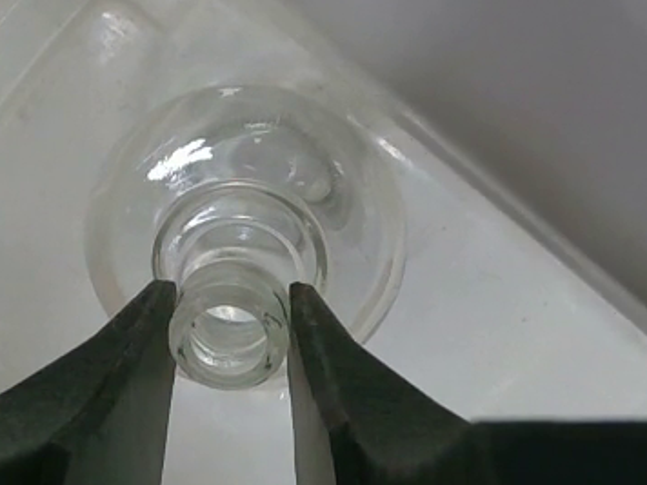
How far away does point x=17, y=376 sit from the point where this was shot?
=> approximately 23.8 cm
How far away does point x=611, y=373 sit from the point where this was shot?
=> approximately 24.4 cm
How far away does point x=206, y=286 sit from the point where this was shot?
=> approximately 13.9 cm
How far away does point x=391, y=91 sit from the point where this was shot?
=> approximately 19.5 cm
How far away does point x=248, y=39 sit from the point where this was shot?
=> approximately 20.2 cm
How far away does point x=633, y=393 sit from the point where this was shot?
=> approximately 24.7 cm
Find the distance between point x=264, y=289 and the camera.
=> approximately 14.2 cm
